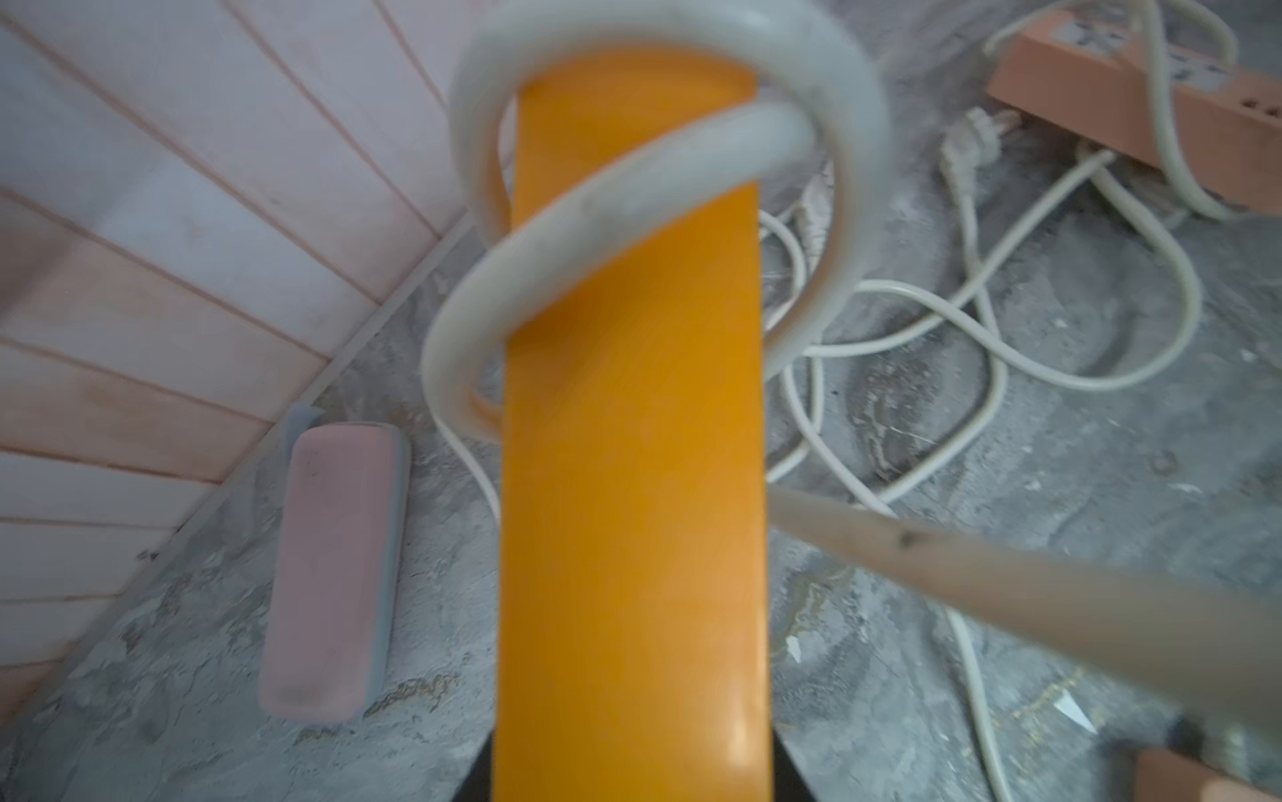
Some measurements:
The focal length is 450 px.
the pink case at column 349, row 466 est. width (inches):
2.8
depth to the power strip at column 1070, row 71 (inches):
9.7
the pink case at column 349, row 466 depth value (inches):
11.5
